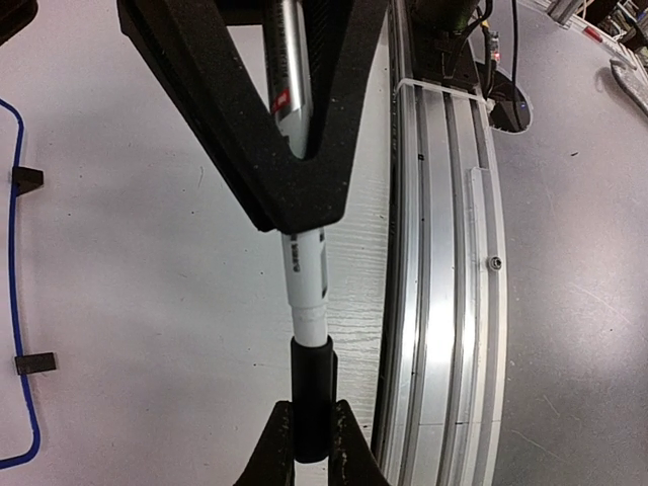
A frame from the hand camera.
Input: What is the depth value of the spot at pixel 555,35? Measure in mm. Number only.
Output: 396
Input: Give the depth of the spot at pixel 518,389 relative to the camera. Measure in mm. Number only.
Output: 220
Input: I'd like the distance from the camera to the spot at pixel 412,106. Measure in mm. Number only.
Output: 293
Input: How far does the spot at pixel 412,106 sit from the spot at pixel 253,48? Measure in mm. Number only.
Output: 167
